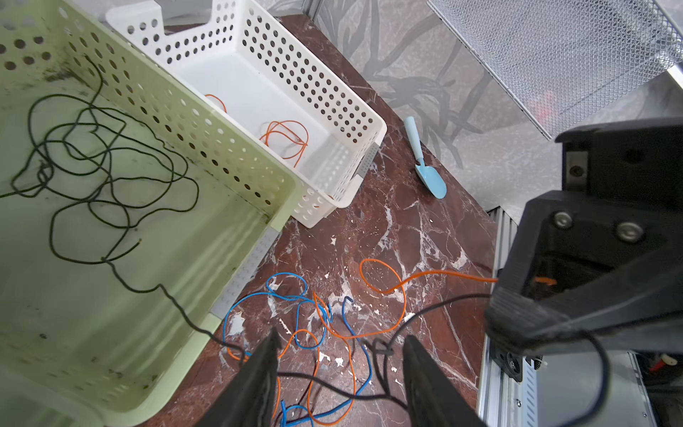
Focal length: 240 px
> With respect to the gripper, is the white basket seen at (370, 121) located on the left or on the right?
right
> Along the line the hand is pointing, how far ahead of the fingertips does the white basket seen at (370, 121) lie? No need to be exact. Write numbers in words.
thirty-seven centimetres
